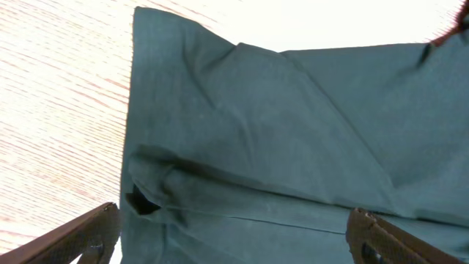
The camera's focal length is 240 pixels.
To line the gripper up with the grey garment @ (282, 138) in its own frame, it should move 5.0 cm right and 4.3 cm down.
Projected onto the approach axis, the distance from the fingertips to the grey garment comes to 14.9 cm.
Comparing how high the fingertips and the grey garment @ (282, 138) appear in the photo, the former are lower.
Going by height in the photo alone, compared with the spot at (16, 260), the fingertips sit higher.
